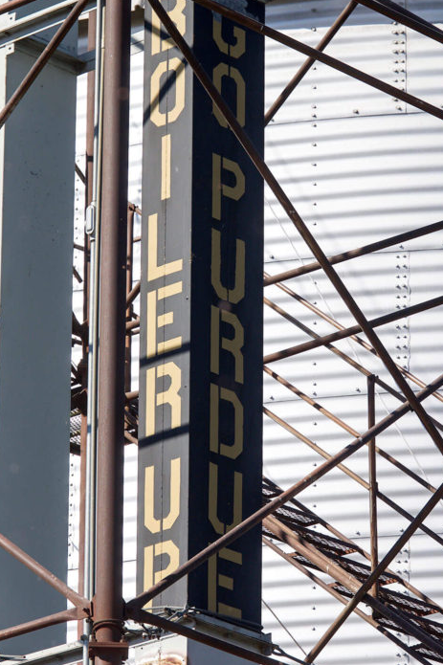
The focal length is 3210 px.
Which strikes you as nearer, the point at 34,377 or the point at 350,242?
the point at 34,377

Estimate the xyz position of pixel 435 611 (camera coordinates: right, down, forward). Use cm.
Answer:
(170, 222, 2545)

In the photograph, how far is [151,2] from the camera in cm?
1680

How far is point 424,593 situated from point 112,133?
41.7 feet

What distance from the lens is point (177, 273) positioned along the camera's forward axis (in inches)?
671

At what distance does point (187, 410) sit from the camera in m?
16.5

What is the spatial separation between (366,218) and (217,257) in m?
12.6

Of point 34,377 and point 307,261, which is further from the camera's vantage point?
point 307,261

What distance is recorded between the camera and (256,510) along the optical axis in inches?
673

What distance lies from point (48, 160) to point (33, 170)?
0.74 feet

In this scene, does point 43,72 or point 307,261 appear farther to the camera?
point 307,261

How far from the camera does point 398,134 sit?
3023 centimetres

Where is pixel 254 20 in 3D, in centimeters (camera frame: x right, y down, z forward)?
(18, -172, 1770)

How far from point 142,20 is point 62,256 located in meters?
14.1

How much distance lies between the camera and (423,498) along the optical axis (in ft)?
92.8

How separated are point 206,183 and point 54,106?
174 centimetres

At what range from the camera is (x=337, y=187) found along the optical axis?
30176 millimetres

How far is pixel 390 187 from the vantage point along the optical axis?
2993cm

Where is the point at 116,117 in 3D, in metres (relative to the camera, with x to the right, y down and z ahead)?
(-0.52, -1.07, 15.97)

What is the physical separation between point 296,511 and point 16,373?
26.4ft

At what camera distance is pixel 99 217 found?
52.1ft
